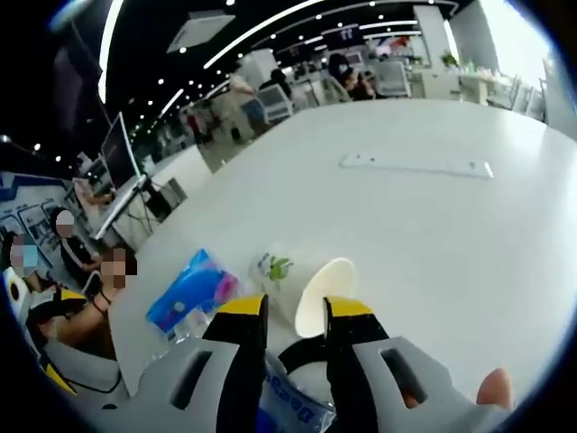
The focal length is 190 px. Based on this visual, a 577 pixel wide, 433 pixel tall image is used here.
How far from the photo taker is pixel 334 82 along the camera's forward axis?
5.849 ft

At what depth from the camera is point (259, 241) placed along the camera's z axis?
10.82 inches

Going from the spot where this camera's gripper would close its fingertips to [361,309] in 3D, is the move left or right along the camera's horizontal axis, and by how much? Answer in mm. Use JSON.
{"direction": "right", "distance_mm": 25}

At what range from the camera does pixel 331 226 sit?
9.67 inches

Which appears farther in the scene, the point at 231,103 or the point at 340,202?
the point at 231,103

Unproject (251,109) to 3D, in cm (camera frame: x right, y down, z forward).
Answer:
(-66.5, -167.1, 272.6)

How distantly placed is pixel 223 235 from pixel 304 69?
3.420 m

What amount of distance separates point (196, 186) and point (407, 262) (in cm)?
201.9

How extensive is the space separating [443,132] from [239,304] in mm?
517

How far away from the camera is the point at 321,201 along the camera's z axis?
0.294 metres

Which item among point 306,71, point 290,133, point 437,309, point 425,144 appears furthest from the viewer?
point 306,71

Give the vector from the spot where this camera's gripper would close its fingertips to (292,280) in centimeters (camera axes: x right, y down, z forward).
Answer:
(-1.1, -0.6, 0.5)

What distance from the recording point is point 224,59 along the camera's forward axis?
323.0 cm

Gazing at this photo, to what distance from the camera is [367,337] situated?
0.209 ft

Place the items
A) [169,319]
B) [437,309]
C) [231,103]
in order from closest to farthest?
[437,309]
[169,319]
[231,103]

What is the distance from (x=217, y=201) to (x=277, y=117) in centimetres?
249.8

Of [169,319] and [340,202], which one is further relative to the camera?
[340,202]

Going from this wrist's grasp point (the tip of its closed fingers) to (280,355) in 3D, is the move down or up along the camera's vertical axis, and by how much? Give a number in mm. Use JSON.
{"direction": "down", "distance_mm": 75}

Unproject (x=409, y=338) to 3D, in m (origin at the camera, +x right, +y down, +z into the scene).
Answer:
(0.098, 0.105, 0.112)

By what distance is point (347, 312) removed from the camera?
0.086m

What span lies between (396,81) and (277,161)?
2.664 meters

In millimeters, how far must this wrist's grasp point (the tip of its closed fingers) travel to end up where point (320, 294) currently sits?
11

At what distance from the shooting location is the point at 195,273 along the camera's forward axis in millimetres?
213

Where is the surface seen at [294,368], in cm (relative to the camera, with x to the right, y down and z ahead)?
(0.2, 13.6, 12.7)

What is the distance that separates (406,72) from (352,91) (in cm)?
104.6

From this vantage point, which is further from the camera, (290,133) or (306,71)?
(306,71)

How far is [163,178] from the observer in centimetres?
152.4
